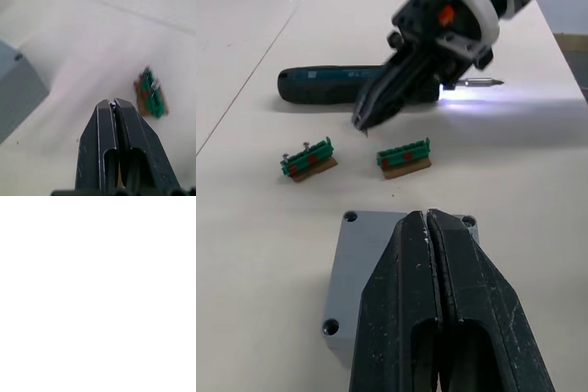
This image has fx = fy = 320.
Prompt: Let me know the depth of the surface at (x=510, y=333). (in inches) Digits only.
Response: 2.2

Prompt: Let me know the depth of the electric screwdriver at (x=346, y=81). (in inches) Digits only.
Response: 13.2

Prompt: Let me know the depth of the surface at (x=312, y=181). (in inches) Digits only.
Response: 11.4

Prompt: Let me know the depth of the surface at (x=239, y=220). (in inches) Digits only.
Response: 10.4

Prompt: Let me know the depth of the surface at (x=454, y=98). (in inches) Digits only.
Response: 14.4

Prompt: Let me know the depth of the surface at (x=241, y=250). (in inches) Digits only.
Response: 9.7

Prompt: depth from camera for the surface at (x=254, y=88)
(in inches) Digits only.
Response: 15.4

